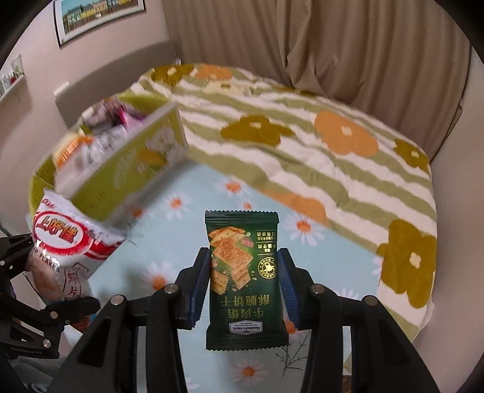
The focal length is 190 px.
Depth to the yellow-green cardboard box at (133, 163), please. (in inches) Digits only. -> 9.5
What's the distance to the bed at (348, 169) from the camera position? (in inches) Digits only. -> 21.7
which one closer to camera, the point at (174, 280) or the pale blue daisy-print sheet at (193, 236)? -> point at (174, 280)
